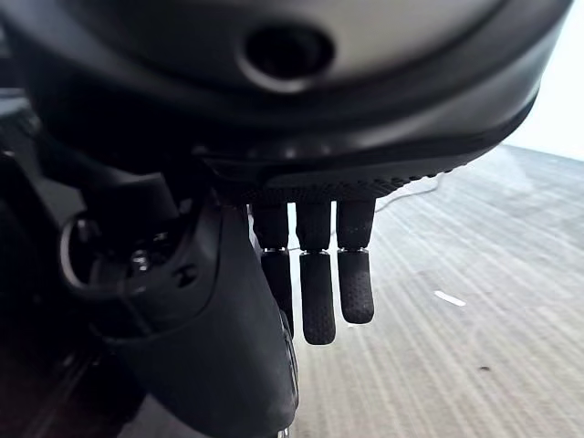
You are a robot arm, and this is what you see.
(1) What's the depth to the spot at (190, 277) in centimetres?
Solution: 5.5
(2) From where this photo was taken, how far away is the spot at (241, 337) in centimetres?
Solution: 7.2
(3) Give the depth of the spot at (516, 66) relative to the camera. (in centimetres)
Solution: 5.1
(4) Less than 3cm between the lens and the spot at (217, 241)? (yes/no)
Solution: No
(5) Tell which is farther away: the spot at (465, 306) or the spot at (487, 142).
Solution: spot at (465, 306)
